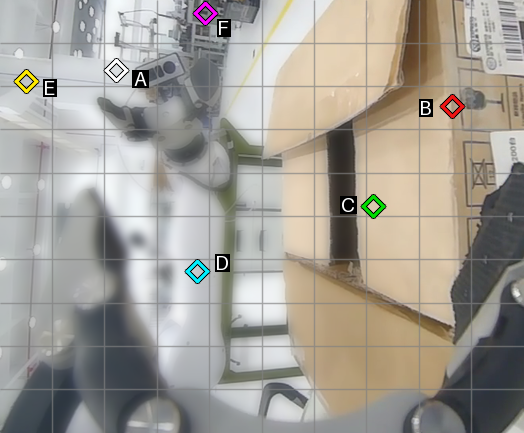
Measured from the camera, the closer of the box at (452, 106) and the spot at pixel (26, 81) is the box at (452, 106).
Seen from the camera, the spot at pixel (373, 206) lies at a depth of 0.8 feet.
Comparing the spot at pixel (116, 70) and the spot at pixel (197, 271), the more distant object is the spot at pixel (116, 70).
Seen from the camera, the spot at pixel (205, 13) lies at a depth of 13.0 feet.
